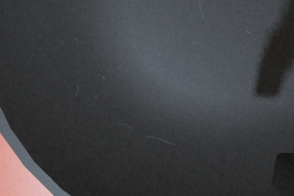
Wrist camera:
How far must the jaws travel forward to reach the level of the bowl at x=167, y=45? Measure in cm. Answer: 2.3 cm
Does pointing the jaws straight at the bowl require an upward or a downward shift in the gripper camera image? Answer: up
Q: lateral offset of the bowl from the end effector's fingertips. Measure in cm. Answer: right: 2.1 cm
